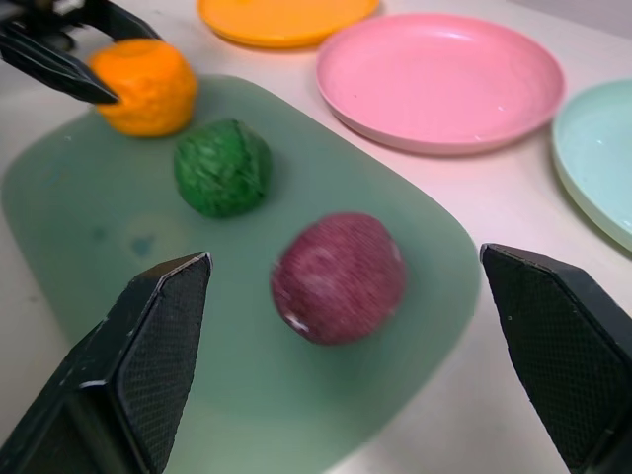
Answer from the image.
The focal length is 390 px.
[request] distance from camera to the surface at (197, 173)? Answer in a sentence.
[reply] Measured from the camera, the surface at (197, 173) is 21.7 cm away.
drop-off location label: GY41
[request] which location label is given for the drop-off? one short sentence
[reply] The drop-off location label is GY41.
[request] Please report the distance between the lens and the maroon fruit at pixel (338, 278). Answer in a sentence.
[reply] The distance from the camera to the maroon fruit at pixel (338, 278) comes out to 16.1 cm.
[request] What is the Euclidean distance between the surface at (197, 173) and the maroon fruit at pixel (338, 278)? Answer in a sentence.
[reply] The distance from the surface at (197, 173) to the maroon fruit at pixel (338, 278) is 10.7 cm.
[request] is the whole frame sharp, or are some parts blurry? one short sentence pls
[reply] Some parts are blurry, especially toward the top left.
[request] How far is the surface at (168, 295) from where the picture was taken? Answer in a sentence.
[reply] The range from the camera to the surface at (168, 295) is 7.3 cm.
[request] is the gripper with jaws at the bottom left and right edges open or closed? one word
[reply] Open
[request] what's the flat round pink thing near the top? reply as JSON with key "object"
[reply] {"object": "plate"}
